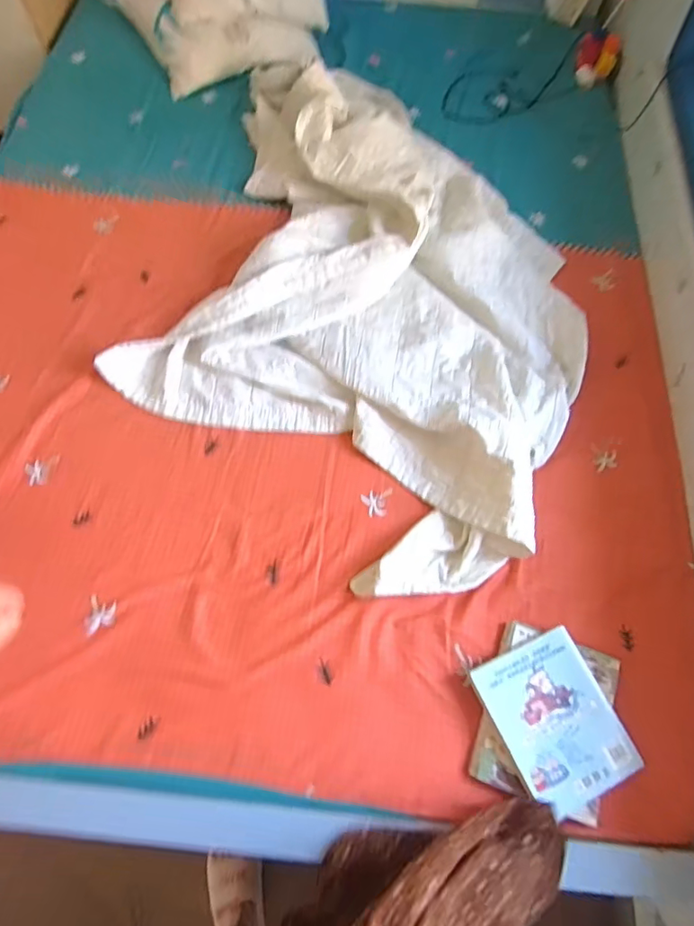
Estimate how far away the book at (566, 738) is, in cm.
79.0
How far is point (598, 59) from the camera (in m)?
1.389
